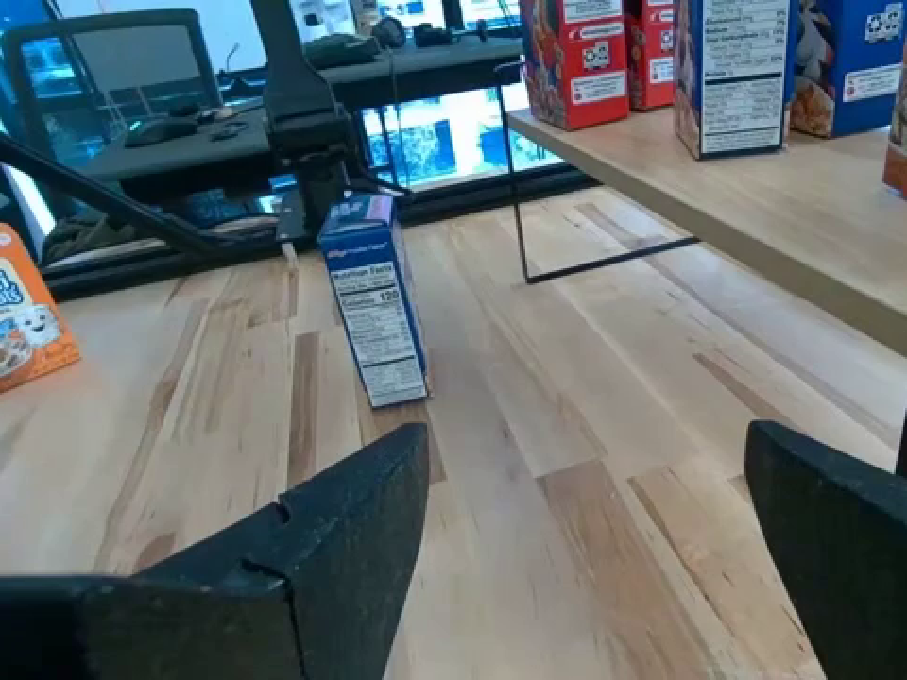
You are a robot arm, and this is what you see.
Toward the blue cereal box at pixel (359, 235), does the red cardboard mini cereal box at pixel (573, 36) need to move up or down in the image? Down.
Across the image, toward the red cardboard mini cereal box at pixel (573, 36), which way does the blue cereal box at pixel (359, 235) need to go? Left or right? Right.
